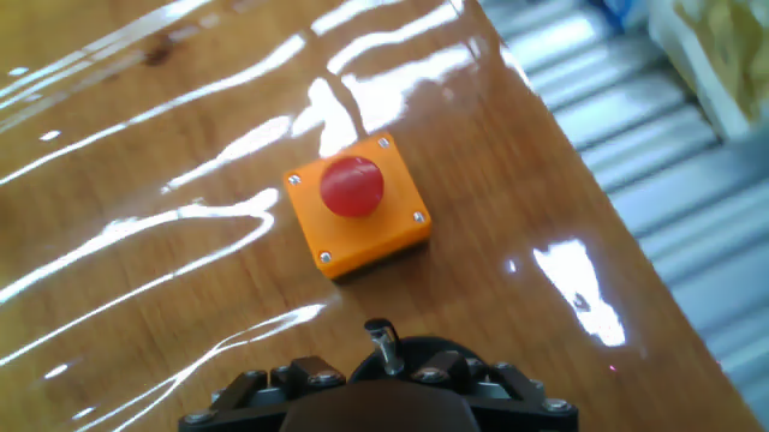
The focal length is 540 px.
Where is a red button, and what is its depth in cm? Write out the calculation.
Location: (351, 180)
Edge pixels: (321, 187), (382, 187)
Span in the image = 382 - 321 = 61 px
True span ≈ 3.6 cm
Depth = focal length * true span / span in the image = 540 * 3.6 / 61 = 31.9 cm
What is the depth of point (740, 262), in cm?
37.9
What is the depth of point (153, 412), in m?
0.399
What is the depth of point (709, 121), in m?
0.402
